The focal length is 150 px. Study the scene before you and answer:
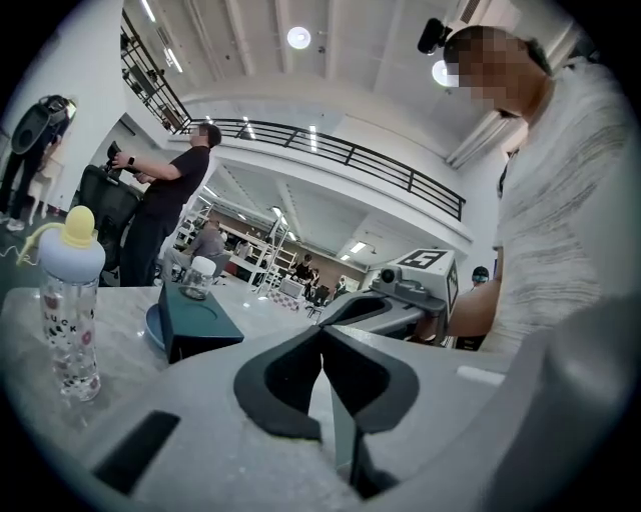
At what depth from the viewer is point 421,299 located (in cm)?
14.1

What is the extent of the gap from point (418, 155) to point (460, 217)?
176.5cm

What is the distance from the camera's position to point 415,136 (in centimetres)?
290.7

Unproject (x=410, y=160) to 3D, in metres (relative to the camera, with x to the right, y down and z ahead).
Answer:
(2.041, -2.138, 2.843)

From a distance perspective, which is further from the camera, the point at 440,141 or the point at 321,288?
the point at 321,288

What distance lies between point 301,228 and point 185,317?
501.7 centimetres

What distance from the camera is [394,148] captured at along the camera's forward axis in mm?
2900

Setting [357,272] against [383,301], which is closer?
[383,301]

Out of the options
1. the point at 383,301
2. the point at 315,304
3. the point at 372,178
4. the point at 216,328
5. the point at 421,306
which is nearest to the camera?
the point at 421,306

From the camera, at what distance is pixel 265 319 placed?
71.1 cm

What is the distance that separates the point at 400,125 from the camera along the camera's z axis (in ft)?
9.32

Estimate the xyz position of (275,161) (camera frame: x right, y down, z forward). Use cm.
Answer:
(-84.4, -173.4, 251.9)

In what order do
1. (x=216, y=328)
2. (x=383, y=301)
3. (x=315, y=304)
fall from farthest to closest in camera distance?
(x=315, y=304) → (x=216, y=328) → (x=383, y=301)

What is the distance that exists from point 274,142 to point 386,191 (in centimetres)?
253.7

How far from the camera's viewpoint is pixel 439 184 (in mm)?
2672

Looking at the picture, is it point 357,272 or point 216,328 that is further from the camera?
point 357,272

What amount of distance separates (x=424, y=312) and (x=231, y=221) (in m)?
7.00

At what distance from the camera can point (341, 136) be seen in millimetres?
2936

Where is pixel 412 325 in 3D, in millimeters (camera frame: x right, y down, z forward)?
(90, 72, 128)

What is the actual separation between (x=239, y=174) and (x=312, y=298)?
4.60 metres

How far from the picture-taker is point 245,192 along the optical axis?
4.51 m

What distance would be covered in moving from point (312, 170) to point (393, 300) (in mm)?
2793

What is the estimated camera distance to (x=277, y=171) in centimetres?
250.7
